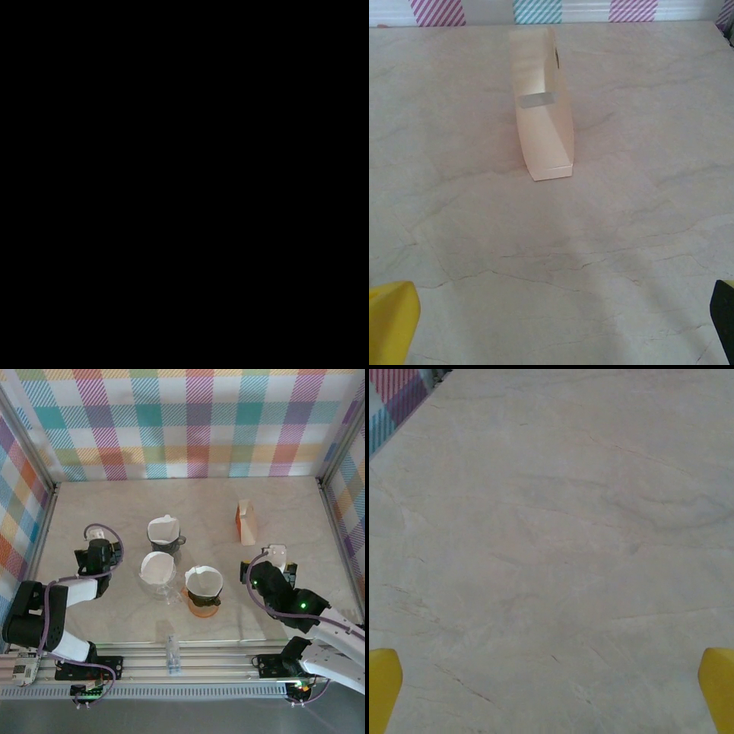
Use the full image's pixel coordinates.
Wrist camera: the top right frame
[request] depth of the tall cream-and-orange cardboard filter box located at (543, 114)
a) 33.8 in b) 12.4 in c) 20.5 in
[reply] b)
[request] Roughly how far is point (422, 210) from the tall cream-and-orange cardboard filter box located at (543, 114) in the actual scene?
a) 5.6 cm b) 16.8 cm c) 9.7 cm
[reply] b)
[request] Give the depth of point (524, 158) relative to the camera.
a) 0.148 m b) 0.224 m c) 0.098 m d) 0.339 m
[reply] d)
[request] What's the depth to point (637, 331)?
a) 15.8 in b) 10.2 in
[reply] b)
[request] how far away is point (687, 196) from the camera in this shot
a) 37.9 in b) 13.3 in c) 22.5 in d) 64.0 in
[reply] b)
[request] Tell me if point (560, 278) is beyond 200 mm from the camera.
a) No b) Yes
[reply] b)
